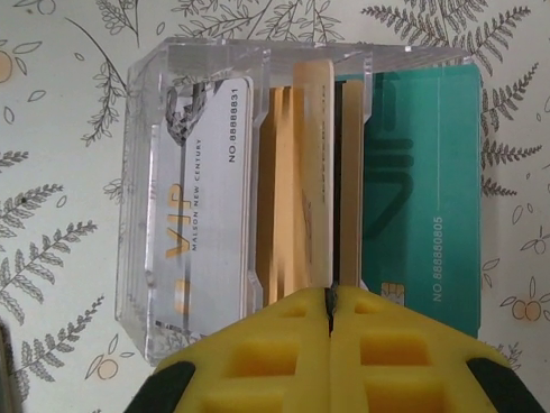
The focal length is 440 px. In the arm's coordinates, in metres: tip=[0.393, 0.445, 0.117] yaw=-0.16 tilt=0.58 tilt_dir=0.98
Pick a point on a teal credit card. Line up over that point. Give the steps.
Teal credit card: pixel (421, 202)
Spot straight below the gripper: (286, 268)
Gap right in the image ≈ 0.043 m
Gap up in the image ≈ 0.020 m
Image right, in the arm's axes = (cos(yaw), sin(yaw)) = (cos(-0.16), sin(-0.16)) = (0.987, -0.159)
Image up, in the arm's axes = (-sin(yaw), cos(yaw)) = (0.159, 0.987)
Move = gap right × image right + gap up × image up = 0.043 × (0.987, -0.159) + 0.020 × (0.159, 0.987) = (0.046, 0.013) m
Target = tip + move = (0.393, 0.445) + (0.046, 0.013) = (0.439, 0.458) m
Distance to move = √(0.046² + 0.013²) = 0.048 m
Lined up before the move (within 0.02 m)? 0.048 ≥ 0.02, so no
